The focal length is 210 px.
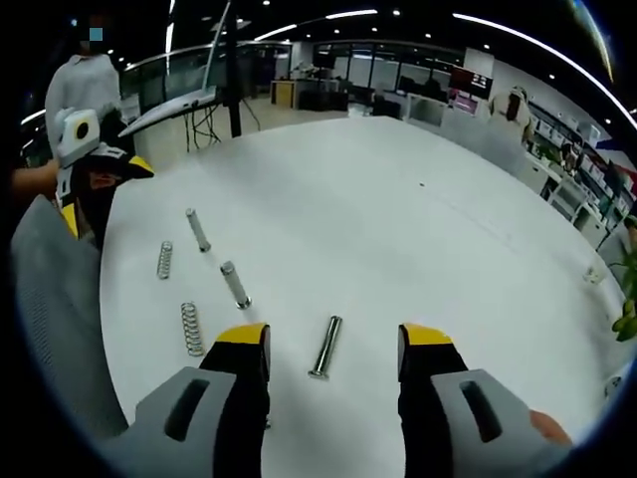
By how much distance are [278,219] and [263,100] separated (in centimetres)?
545.9

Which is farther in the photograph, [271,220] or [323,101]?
[323,101]

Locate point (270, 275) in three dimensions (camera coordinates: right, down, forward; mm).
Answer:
(-60, 43, 217)

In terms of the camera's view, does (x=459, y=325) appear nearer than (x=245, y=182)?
Yes

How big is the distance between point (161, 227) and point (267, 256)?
0.196m

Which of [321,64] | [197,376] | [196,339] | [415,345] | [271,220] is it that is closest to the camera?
[197,376]

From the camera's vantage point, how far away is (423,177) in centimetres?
43.6

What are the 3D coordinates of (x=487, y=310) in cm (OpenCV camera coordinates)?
(19.8, 9.2, 19.0)

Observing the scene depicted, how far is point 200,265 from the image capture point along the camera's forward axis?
0.217 m

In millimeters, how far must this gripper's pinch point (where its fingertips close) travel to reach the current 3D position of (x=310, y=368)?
57

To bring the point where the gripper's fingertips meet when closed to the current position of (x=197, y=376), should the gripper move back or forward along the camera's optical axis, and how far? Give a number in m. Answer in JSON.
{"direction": "back", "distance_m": 0.074}

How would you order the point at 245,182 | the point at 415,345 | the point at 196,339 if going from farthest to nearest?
the point at 245,182 → the point at 196,339 → the point at 415,345

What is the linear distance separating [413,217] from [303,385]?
281mm

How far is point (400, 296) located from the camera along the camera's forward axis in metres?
0.207

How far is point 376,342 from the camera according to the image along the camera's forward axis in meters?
0.170

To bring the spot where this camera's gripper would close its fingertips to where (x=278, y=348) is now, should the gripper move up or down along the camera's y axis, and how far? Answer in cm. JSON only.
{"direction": "down", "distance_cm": 3.6}

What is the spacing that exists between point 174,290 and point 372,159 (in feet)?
1.549

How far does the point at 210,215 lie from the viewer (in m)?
0.284

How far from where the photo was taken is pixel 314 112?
387.4 cm

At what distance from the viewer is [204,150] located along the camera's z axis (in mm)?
489

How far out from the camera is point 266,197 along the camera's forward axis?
32.5cm

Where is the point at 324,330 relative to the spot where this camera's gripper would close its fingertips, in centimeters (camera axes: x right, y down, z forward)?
(-0.5, 2.4, 5.2)

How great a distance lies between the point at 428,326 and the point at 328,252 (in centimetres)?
14.1

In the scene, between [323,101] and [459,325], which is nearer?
[459,325]

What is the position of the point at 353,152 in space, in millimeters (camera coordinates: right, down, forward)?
(70, -207, 498)

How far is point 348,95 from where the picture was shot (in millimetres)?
3783

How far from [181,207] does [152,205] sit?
0.276 feet
